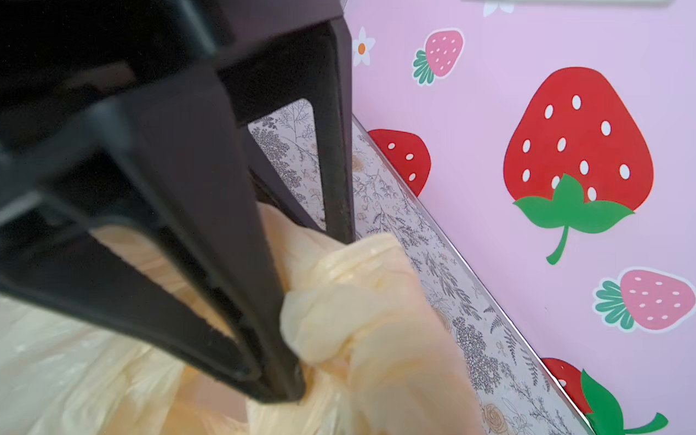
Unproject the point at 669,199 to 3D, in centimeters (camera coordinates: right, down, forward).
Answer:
(34.5, -1.8, 36.1)

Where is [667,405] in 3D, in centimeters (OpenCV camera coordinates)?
(35.8, 19.7, 38.6)

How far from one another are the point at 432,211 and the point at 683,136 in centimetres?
33.3

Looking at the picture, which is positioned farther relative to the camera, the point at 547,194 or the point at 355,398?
the point at 547,194

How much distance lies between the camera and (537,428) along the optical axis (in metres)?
0.394

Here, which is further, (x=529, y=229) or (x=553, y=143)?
(x=529, y=229)

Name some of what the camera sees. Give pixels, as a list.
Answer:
- twisted knot (343, 316)

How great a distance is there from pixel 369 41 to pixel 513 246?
16.40 inches

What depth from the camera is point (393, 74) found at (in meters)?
0.623

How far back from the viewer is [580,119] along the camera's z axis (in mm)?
416

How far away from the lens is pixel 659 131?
35.9 centimetres

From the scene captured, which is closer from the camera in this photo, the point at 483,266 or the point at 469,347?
the point at 469,347

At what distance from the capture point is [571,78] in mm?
417

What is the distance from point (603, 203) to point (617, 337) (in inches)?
5.96

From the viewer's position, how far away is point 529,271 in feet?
1.598

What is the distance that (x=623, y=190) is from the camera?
1.288 feet

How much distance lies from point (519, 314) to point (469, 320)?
10.0cm

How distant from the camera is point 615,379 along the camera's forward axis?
0.423 metres
